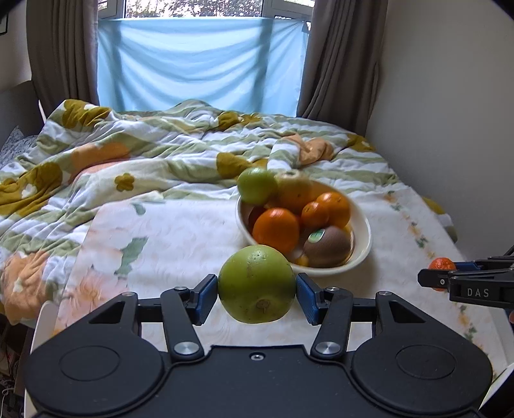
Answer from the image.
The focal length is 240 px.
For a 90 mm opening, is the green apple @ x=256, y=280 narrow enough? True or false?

true

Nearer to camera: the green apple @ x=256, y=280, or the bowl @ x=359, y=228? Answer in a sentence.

Pretty sure it's the green apple.

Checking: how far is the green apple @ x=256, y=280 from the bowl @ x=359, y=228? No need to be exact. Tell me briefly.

Looks like 262 mm.

